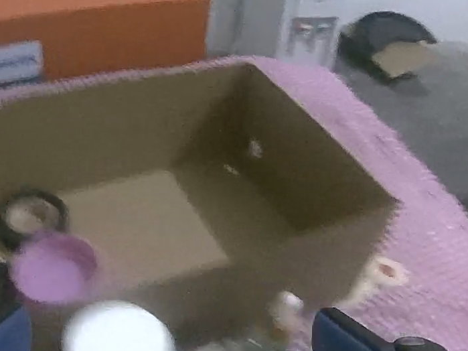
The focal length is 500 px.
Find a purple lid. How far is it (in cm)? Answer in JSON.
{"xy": [55, 271], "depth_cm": 39.0}
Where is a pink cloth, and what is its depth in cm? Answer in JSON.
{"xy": [458, 243], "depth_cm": 45.5}
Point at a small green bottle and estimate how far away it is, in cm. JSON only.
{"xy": [271, 347], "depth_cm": 29.8}
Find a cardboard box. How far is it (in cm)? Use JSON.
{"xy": [304, 183], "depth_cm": 42.7}
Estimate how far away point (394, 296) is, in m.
0.40
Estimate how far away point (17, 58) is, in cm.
72.5
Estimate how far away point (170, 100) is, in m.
0.46
